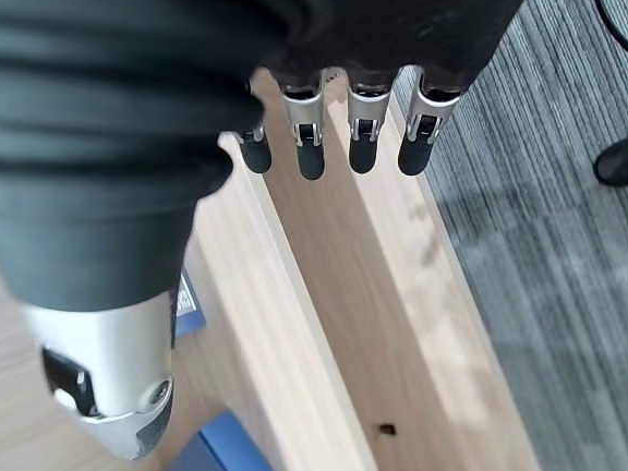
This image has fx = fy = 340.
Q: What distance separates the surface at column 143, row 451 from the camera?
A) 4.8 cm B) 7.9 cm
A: B
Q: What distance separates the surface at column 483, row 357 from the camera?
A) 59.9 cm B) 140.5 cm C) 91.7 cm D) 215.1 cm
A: A
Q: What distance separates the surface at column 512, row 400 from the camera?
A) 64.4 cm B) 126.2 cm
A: A
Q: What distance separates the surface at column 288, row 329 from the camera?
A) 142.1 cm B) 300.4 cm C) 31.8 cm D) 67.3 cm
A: C
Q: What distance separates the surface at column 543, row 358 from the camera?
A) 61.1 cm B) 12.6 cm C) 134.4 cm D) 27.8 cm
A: A
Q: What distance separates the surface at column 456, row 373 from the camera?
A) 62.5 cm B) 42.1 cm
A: A
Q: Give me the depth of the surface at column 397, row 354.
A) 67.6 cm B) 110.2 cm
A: A
